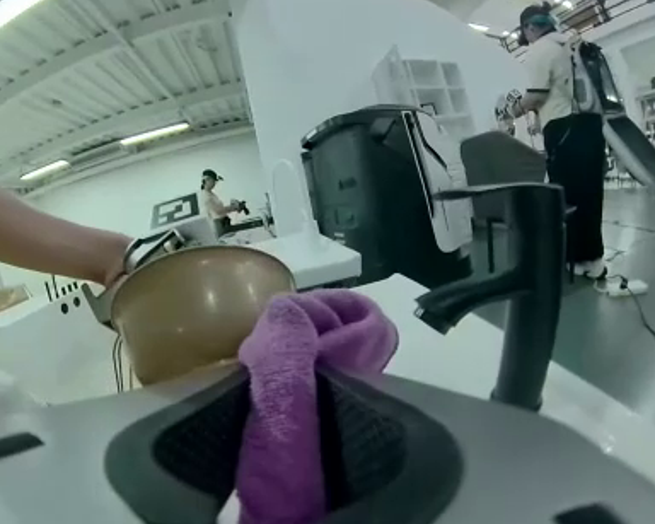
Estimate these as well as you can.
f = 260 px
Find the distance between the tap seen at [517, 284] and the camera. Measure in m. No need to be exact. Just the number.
0.16
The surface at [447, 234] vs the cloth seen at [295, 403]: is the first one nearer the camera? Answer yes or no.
no
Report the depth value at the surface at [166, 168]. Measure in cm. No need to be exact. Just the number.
344
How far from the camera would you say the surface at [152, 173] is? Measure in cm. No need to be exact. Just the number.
337
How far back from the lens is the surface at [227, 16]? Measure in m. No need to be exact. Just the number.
1.41
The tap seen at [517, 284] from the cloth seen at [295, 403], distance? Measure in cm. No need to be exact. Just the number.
16
